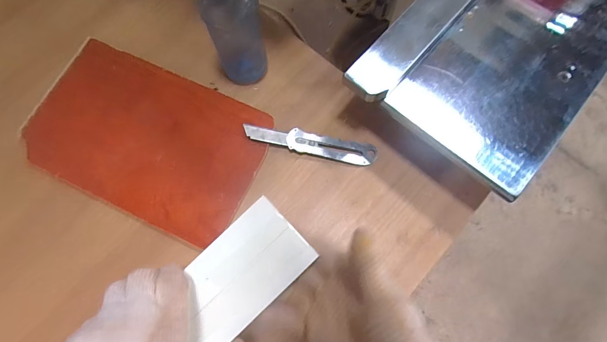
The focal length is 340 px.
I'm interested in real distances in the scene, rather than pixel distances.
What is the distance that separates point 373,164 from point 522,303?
1.12 m

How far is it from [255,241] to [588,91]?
0.42 metres

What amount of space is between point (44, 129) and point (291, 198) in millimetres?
354

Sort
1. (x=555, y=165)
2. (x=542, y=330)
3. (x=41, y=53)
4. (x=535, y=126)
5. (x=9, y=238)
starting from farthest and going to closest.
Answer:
1. (x=555, y=165)
2. (x=542, y=330)
3. (x=41, y=53)
4. (x=9, y=238)
5. (x=535, y=126)

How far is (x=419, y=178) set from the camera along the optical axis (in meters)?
0.44

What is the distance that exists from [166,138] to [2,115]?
0.25 m

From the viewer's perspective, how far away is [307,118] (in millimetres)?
470

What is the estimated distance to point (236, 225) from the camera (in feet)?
1.05

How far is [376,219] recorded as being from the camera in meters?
0.43

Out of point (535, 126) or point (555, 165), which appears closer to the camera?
point (535, 126)

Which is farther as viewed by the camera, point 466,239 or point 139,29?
point 466,239

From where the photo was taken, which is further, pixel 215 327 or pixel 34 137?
pixel 34 137

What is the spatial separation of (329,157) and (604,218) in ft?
4.46

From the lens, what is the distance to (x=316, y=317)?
1.026 feet

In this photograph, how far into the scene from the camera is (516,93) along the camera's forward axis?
39.8 centimetres

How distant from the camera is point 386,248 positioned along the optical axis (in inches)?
16.59

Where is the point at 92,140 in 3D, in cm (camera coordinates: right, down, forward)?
(-28.9, -4.2, 45.9)

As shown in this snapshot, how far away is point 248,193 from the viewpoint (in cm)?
43.7

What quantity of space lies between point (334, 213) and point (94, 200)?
31.6cm

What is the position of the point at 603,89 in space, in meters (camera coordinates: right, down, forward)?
(1.268, -0.345, 1.417)

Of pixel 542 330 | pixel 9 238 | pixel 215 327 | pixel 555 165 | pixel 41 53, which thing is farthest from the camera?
pixel 555 165

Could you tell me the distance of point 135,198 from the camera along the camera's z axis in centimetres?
43.9

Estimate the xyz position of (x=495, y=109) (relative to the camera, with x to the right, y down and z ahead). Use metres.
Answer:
(0.227, -0.073, 0.397)
